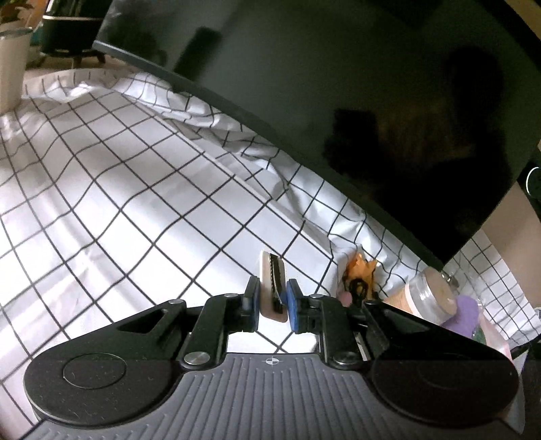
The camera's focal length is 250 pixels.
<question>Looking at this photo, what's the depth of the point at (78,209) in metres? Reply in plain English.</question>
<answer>Estimated at 0.20 m.</answer>
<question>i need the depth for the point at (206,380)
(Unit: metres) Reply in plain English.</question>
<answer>Roughly 0.05 m.</answer>
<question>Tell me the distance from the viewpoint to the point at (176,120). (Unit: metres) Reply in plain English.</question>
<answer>The depth is 0.35 m.</answer>
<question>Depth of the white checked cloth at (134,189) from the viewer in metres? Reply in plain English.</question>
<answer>It's 0.22 m away.</answer>
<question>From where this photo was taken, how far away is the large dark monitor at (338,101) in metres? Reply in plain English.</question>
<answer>Estimated at 0.27 m.</answer>
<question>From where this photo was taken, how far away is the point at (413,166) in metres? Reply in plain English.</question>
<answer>0.27 m from the camera.</answer>
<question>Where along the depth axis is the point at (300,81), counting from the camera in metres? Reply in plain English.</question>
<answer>The depth is 0.27 m.</answer>
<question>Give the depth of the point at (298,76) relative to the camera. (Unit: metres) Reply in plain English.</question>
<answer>0.27 m.</answer>
